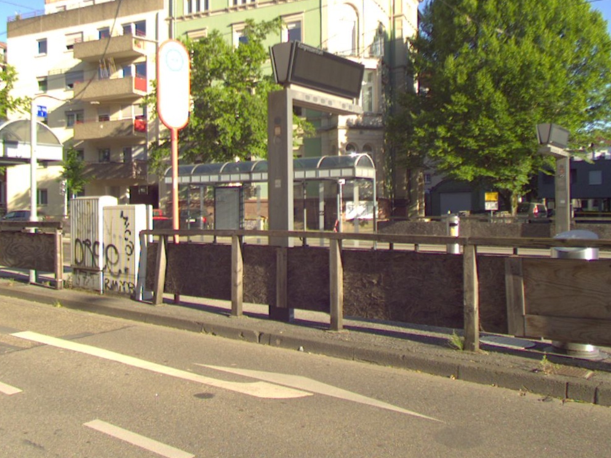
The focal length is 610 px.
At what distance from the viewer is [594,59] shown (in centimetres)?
3246

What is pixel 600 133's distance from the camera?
1374 inches

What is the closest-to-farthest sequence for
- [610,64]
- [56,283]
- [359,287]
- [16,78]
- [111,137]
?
1. [359,287]
2. [56,283]
3. [610,64]
4. [111,137]
5. [16,78]

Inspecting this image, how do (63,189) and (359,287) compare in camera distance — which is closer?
(359,287)

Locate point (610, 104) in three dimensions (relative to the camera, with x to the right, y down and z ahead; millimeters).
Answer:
(15313, -6170, 32803)

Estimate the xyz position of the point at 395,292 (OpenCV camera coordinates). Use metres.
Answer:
(0.87, 0.60, 6.20)

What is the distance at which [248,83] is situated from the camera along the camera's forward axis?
32.9 meters

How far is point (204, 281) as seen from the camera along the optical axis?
305 inches

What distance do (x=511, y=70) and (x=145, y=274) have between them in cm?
2451

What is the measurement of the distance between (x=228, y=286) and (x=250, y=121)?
22.8 metres

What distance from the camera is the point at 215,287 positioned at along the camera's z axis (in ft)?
25.1

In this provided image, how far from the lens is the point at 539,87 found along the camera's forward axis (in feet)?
96.9

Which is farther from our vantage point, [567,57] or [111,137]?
[111,137]

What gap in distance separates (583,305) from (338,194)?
1529 cm

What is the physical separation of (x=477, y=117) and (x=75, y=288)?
26299 millimetres

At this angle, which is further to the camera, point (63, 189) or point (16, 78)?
point (16, 78)

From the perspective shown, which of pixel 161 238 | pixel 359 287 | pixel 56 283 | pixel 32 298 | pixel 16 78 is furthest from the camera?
pixel 16 78

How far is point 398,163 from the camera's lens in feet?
110

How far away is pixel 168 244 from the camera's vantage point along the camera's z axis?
8.23 metres

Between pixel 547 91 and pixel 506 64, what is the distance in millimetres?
2117

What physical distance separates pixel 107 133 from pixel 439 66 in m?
21.3

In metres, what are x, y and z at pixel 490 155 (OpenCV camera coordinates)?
(9.37, -3.68, 32.52)

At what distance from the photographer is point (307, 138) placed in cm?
3066
